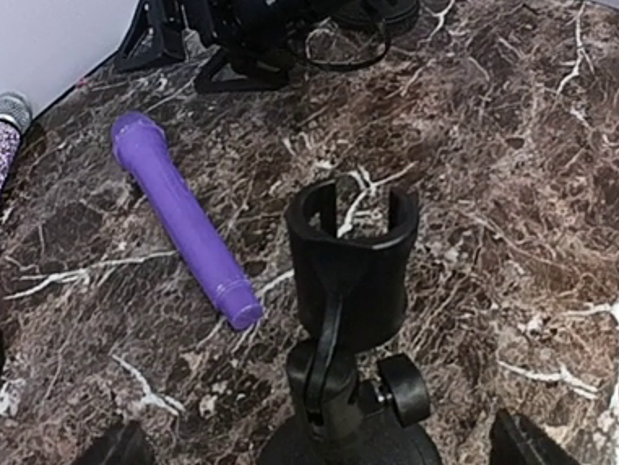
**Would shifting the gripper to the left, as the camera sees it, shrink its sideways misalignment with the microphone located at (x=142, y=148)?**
yes

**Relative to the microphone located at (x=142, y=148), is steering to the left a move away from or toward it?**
toward

